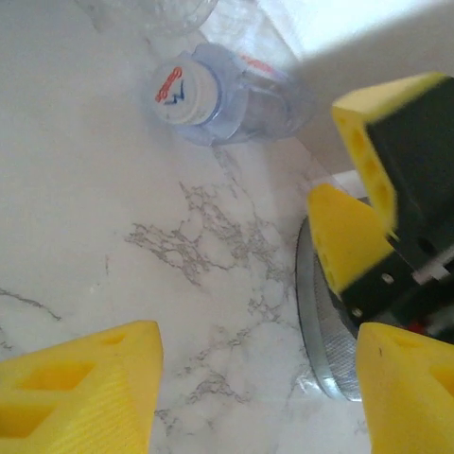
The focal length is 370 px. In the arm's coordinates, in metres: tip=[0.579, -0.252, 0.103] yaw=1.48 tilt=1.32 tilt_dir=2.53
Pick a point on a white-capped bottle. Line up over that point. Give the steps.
White-capped bottle: pixel (210, 95)
Where the gripper would land: (46, 357)
Error right in the image ~ 0.016 m
Error up in the image ~ 0.121 m
Image right, in the arm's axes = (cos(yaw), sin(yaw)) = (cos(1.48), sin(1.48)) = (0.091, 0.996)
Image up, in the arm's axes = (-sin(yaw), cos(yaw)) = (-0.996, 0.091)
Move = error right * image right + error up * image up = 0.016 * (0.091, 0.996) + 0.121 * (-0.996, 0.091) = (-0.119, 0.027) m
New position = tip + move = (0.579, -0.252) + (-0.119, 0.027) = (0.460, -0.225) m
Distance to move = sqrt((-0.119)**2 + 0.027**2) = 0.122 m
Lined up before the move (within 0.02 m)? 0.122 >= 0.02, so no
